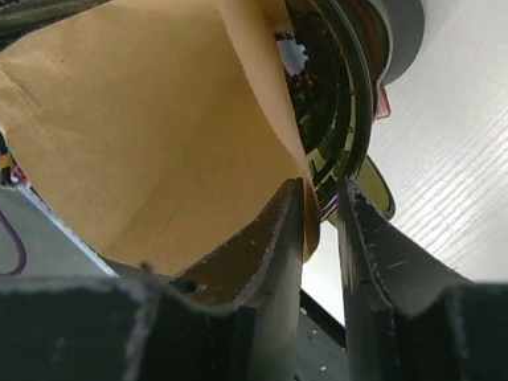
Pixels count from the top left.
Operator: Where does the brown paper coffee filter @ (142, 111) sit laterally compared with the fingertips? No need to be exact.
Robot: Left 6 centimetres
Operator: what's the forward distance to the brown paper coffee filter @ (142, 111) from the fingertips along the approach axis
No need to be exact.
Robot: ~4 centimetres
